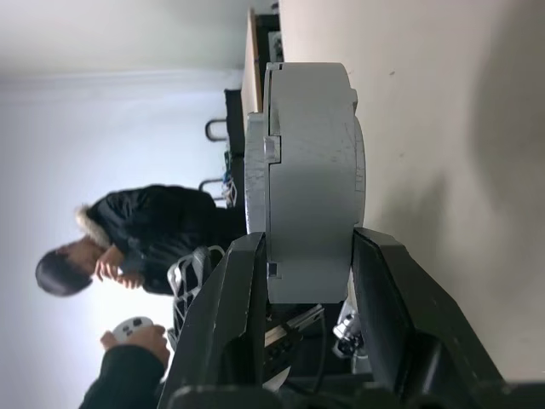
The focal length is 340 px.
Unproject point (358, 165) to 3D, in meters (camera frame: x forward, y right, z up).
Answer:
(0.095, 0.025, 0.011)

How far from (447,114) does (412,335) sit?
0.148 m

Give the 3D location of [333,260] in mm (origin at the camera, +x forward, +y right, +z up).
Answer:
(98, 18, -16)

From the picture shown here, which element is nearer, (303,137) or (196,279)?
(303,137)

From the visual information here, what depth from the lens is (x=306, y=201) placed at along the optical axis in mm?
93

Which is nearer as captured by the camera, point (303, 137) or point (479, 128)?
point (303, 137)

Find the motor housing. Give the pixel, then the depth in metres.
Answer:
(306, 169), 0.093 metres

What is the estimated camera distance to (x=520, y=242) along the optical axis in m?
0.137

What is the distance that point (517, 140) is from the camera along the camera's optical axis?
5.25 inches

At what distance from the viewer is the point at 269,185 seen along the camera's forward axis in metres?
0.094

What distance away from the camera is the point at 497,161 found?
144 millimetres

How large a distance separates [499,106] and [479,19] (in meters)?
0.041

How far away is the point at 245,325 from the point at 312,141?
0.182 feet

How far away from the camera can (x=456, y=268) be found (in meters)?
0.181

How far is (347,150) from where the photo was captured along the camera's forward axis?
0.095m

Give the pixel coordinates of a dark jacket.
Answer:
(146, 230)

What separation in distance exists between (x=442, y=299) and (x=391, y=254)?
0.048 ft

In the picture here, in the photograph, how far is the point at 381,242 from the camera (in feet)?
0.270

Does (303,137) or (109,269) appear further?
(109,269)
